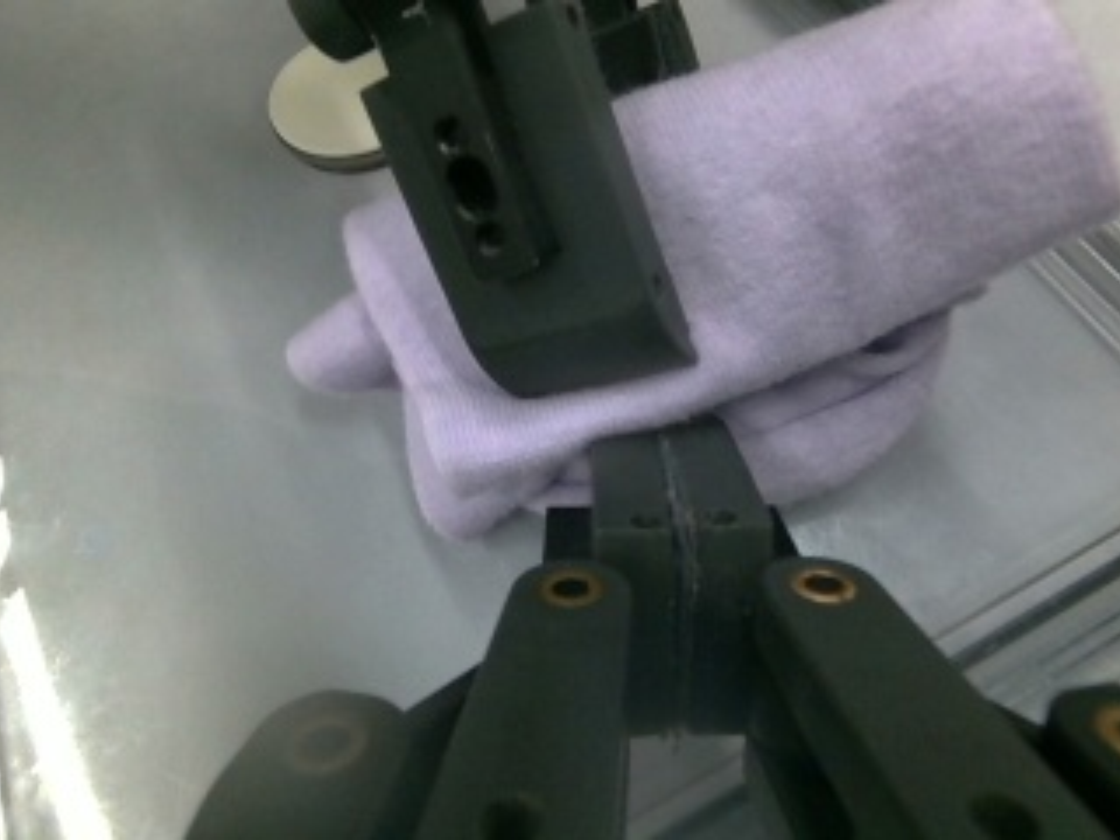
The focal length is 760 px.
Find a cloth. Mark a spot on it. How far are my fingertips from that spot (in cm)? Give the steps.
Where the fingertips would meet: at (646, 462), depth ≈ 11.2 cm
Cloth: at (873, 162), depth ≈ 7.8 cm
Forward = object depth − fingertip depth = 7.8 − 11.2 = -3.4 cm
Right of the fingertips ≈ 2.1 cm
Down from the fingertips ≈ -3.3 cm
Total distance = √(forward² + right² + down²) = √((-3.4)² + 2.1² + (-3.3)²) = 5.2 cm
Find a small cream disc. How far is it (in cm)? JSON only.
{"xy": [316, 113], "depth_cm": 15.0}
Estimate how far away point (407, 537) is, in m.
0.12
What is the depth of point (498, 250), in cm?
7.6
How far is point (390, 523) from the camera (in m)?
0.12
